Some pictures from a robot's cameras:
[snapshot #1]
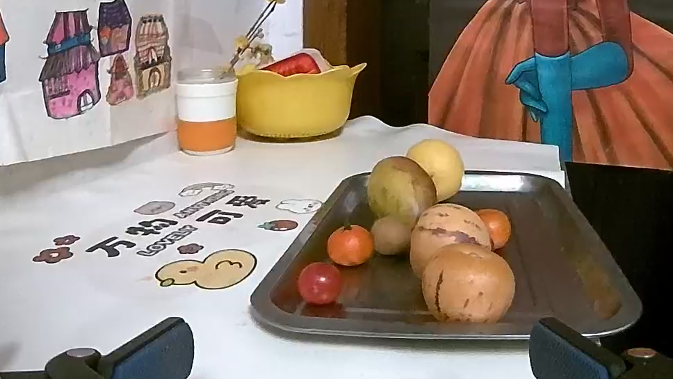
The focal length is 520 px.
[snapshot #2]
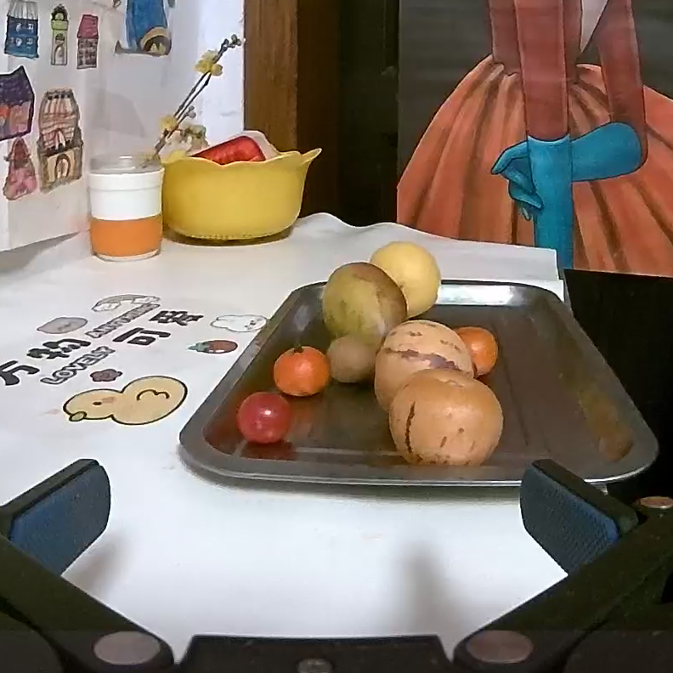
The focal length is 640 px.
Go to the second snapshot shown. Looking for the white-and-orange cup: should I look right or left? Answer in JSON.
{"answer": "left"}
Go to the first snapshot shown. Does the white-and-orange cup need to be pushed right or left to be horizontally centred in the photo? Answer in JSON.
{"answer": "right"}
